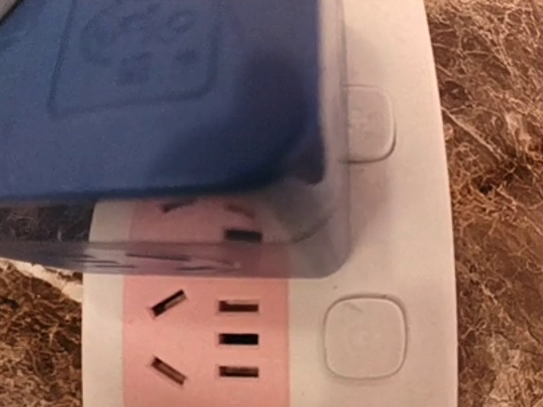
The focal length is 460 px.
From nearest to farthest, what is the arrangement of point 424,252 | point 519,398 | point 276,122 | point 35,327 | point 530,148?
point 276,122 → point 424,252 → point 35,327 → point 519,398 → point 530,148

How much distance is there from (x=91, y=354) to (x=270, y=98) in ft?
0.236

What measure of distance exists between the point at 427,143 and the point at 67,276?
0.097 meters

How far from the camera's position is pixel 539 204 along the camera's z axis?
0.503 feet

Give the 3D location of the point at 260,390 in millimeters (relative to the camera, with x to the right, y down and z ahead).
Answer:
(-2, 34, 79)

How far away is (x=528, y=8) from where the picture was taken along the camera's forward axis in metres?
0.179

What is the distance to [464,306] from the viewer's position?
137 millimetres

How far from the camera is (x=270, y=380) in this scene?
0.260ft

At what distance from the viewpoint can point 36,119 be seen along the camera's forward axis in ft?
0.133

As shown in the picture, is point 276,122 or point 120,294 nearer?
point 276,122

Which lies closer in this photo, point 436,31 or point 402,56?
point 402,56

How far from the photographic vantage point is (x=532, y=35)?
0.575 feet

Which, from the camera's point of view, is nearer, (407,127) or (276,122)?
(276,122)

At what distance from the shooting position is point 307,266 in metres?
0.071

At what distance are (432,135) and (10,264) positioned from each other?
0.370 ft

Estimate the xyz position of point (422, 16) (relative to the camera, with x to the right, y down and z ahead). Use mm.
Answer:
(34, -43, 94)

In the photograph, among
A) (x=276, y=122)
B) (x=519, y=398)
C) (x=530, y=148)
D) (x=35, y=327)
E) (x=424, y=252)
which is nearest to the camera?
(x=276, y=122)

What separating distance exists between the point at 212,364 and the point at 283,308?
0.017 meters

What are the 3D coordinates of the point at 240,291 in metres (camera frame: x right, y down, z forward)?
(-0.006, 0.016, 0.083)

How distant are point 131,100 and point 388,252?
5.8 centimetres

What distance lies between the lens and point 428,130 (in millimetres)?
88

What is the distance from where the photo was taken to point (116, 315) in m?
0.086
